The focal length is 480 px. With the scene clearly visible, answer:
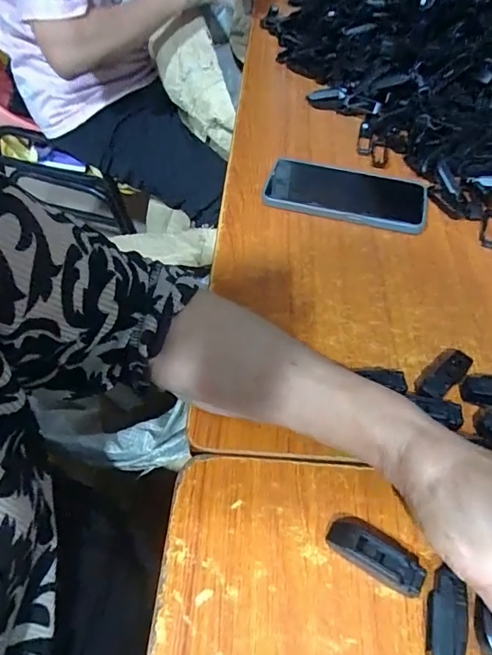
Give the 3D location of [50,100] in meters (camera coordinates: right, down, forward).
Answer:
(-0.324, -0.378, 0.782)

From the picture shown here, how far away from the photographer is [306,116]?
0.609 metres

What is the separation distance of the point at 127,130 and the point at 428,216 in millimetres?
553

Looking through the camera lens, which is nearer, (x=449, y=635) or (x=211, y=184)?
(x=449, y=635)

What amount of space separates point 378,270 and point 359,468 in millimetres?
191

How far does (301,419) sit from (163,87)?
2.285ft

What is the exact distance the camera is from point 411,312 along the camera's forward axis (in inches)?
16.04

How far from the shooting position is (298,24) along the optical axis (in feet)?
2.347

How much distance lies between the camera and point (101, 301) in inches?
11.29

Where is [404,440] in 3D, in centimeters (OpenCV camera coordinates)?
(8.9, 6.2, 27.0)

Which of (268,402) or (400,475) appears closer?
(400,475)

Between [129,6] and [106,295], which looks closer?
[106,295]

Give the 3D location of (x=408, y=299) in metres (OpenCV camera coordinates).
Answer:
(0.143, -0.026, 0.416)

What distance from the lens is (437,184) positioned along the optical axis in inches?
19.81

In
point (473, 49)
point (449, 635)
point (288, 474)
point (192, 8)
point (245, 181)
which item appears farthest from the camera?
point (192, 8)

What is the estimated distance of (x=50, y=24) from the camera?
618 mm

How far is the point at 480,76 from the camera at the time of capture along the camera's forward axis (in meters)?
0.530

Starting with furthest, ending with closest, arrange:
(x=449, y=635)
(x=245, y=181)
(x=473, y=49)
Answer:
(x=473, y=49)
(x=245, y=181)
(x=449, y=635)

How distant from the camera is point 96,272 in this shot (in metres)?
0.281

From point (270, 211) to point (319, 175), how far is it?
0.264ft

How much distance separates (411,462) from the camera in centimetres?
26.6

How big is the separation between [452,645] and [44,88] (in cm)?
88.3

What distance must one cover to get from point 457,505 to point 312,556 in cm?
9.4
